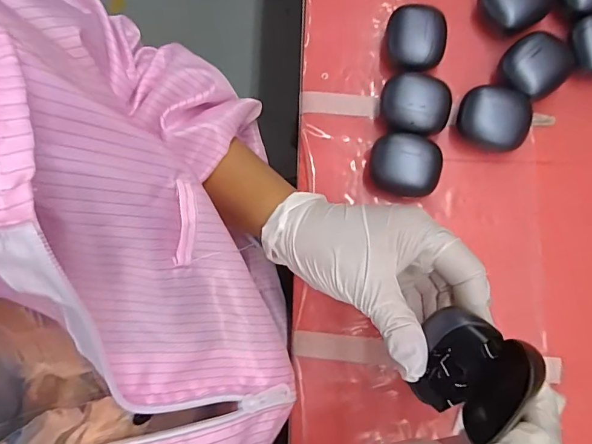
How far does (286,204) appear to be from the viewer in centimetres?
25.1

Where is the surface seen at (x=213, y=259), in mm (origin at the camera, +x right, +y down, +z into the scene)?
(-46, 21, 240)

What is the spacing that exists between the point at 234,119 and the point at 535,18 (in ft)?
0.892

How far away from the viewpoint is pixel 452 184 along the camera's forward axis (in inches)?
13.79

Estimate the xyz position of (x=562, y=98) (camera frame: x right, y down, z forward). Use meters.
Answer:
(0.226, -0.105, 0.347)

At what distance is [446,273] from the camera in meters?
0.226

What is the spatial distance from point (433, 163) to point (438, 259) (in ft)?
0.431

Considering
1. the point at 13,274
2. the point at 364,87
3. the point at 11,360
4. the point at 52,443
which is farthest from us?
the point at 364,87

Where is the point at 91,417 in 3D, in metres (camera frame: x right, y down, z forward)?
(-0.096, 0.093, 0.204)

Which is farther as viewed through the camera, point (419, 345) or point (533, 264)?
point (533, 264)

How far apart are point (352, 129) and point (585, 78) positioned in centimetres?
19.9

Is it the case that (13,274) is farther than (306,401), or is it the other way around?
(306,401)

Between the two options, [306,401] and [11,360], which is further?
[306,401]

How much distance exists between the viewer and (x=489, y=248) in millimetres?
344

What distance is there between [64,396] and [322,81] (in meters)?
0.302

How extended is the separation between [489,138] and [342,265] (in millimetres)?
196

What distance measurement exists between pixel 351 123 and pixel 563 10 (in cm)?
20.3

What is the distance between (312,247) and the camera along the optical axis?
0.773ft

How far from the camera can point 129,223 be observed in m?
0.195

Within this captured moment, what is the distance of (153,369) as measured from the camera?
0.223 metres

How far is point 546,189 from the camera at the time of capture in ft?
1.143

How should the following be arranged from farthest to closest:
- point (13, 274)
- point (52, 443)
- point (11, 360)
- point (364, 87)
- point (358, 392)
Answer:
point (364, 87) → point (358, 392) → point (52, 443) → point (11, 360) → point (13, 274)

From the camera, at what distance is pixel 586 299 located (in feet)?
1.085
